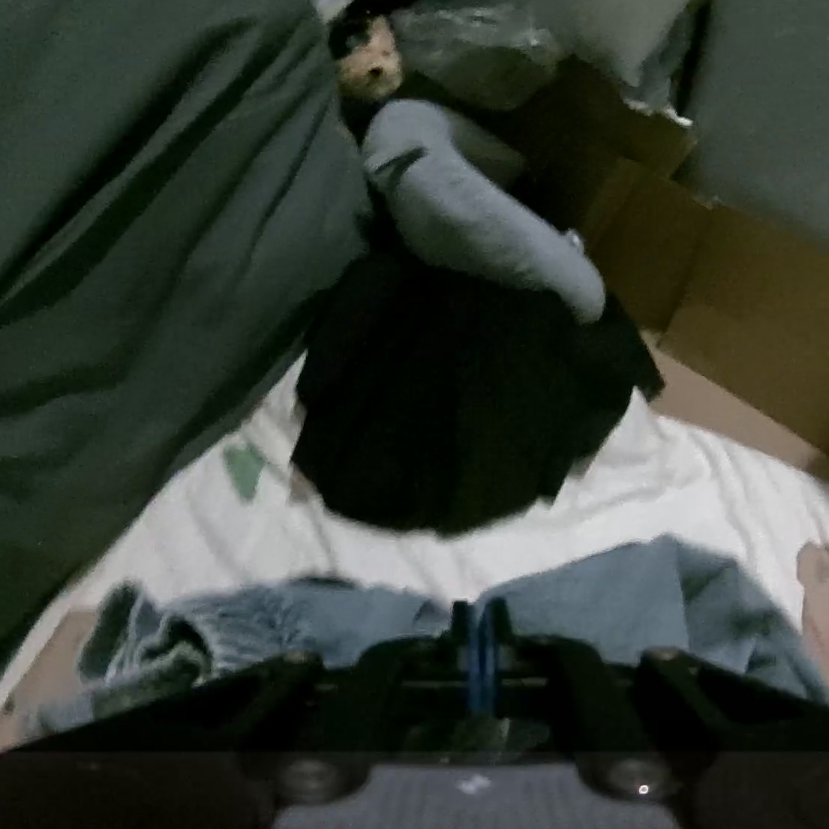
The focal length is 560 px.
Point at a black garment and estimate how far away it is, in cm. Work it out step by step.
Position in the image: (452, 395)
Endpoints: (305, 366), (604, 438)
Size in the image = sqrt((604 - 305)^2 + (438 - 366)^2) = 308 px
True size ≈ 25.1 cm
Depth = focal length * true size / size in the image = 560 * 25.1 / 308 = 45.6 cm
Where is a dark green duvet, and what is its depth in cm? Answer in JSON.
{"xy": [123, 192], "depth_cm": 26.2}
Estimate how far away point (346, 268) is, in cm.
42.5
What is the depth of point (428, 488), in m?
0.41
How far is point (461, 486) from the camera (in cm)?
40.8
